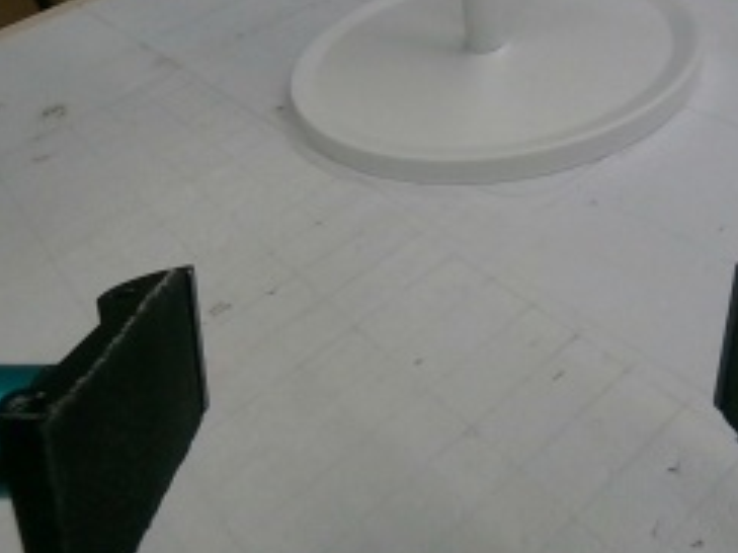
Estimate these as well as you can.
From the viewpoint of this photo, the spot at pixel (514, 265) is 0.238 m away.
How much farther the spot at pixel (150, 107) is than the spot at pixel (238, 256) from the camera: 0.115 m.
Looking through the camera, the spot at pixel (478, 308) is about 0.226 m away.
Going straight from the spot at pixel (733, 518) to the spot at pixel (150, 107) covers 0.353 m.
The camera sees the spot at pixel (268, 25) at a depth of 0.442 m.
